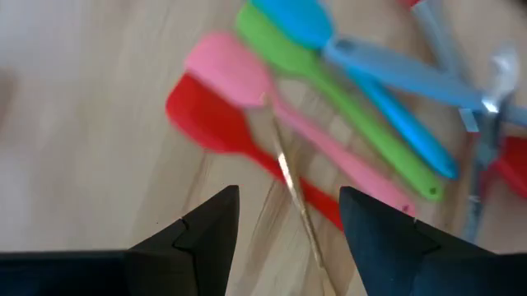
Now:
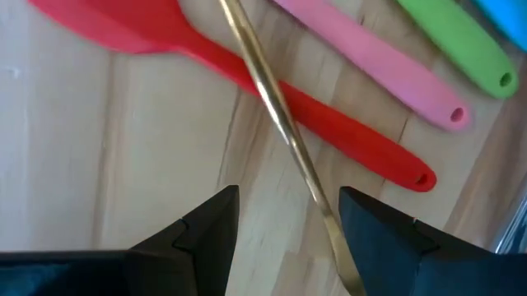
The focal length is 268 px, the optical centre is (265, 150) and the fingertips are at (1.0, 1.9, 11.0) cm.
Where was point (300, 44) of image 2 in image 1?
[314, 158]
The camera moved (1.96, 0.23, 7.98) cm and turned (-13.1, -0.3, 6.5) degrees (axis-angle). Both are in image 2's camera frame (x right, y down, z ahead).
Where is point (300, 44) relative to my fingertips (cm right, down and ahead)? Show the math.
Same point in image 1: (314, 158)
Lens distortion: small
Corrected for the turn = (314, 158) rotated by (13.1, 0.3, -6.5) degrees = (314, 90)
Parallax in y = 90 - 44 = 46 px
Pixels from centre = 90 - 150 = -60 px
Depth = (focal length * move down - pixels from centre * move ahead) / parallax = (268 * 0.23 - (-60) * 7.98) / 46 = (61.64 - (-478.8)) / 46 = 540.44 / 46 = 11.7 cm
Right of the camera = (x - centre x) * depth / focal length = (300 - 265) * 11.7 / 268 = 1.5 cm
Down from the camera = (y - centre y) * depth / focal length = (44 - 150) * 11.7 / 268 = -4.6 cm
Offset = (right, down, depth) - fingertips = (1.5, -4.6, 11.7) - (1.0, 1.9, 11.0) = (0.5, -6.5, 0.7) cm
Between the fingers? no
